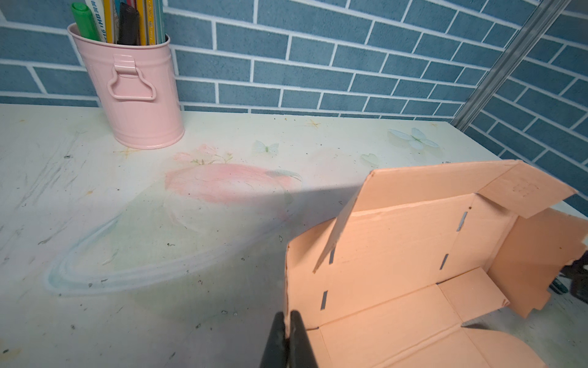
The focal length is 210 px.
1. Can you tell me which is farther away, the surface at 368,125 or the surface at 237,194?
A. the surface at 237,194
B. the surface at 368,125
B
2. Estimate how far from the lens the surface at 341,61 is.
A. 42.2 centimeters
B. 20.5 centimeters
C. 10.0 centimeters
A
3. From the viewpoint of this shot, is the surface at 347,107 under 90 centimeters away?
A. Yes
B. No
A
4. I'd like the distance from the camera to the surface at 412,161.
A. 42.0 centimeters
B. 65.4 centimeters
A
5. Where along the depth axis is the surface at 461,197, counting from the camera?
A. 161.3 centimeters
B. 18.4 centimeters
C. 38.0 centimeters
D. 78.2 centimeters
B
